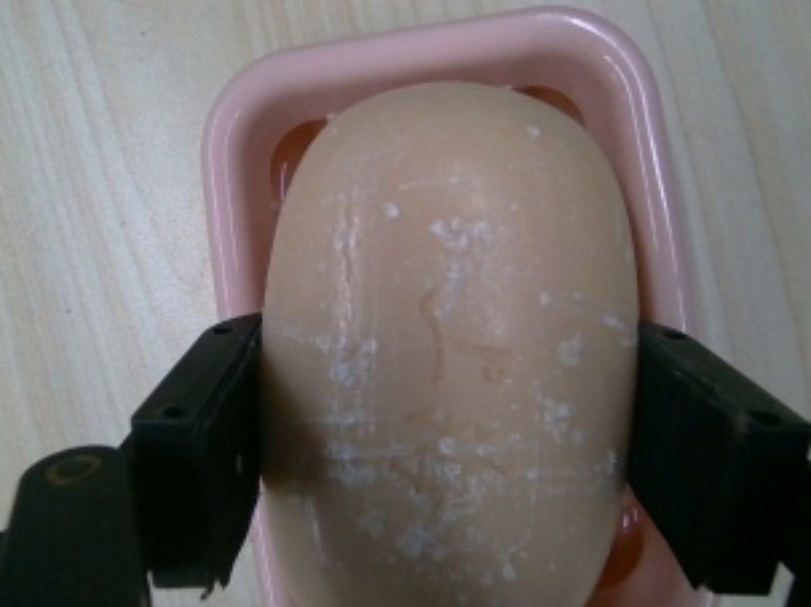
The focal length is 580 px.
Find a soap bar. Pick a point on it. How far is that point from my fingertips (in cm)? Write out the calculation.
Where the fingertips would meet: pixel (427, 343), depth ≈ 11.2 cm
Soap bar: pixel (451, 298), depth ≈ 7.3 cm
Ahead = object depth − fingertip depth = 7.3 − 11.2 = -3.9 cm
Right of the fingertips ≈ 0.0 cm
Down from the fingertips ≈ -0.8 cm
Straight-line distance = √(ahead² + right² + down²) = √((-3.9)² + 0.0² + (-0.8)²) = 4.0 cm
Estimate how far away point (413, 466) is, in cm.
7.3
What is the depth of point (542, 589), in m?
0.075
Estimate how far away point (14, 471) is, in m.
0.146
